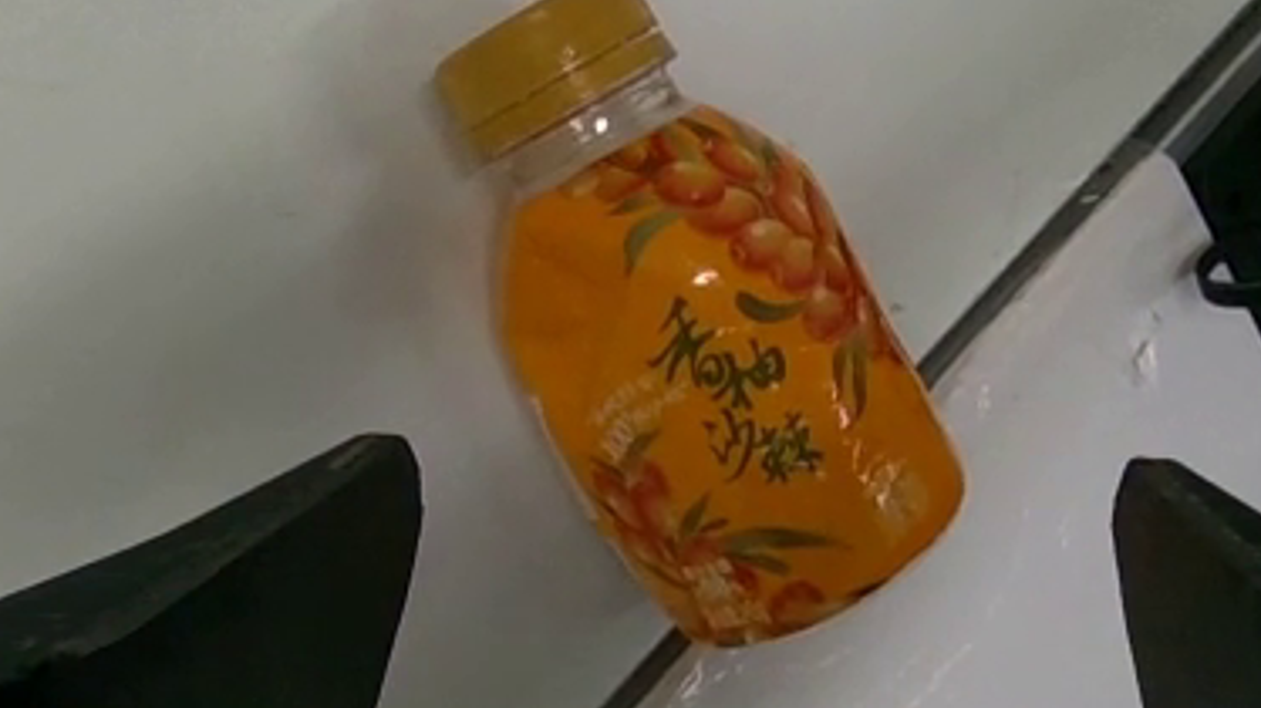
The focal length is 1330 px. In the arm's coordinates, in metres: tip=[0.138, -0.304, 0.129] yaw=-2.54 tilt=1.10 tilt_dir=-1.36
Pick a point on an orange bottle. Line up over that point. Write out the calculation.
Orange bottle: pixel (713, 352)
Where the gripper would land: (405, 466)
Gap right in the image: about 0.030 m
Gap up in the image: about 0.019 m
Image right, in the arm's axes = (cos(yaw), sin(yaw)) = (cos(-2.54), sin(-2.54)) = (-0.824, -0.566)
Image up, in the arm's axes = (-sin(yaw), cos(yaw)) = (0.566, -0.824)
Move = gap right * image right + gap up * image up = 0.030 * (-0.824, -0.566) + 0.019 * (0.566, -0.824) = (-0.014, -0.033) m
New position = tip + move = (0.138, -0.304) + (-0.014, -0.033) = (0.124, -0.337) m
Length of the move = sqrt((-0.014)^2 + (-0.033)^2) = 0.036 m
Lined up already (within 0.02 m)? 0.036 >= 0.02, so no
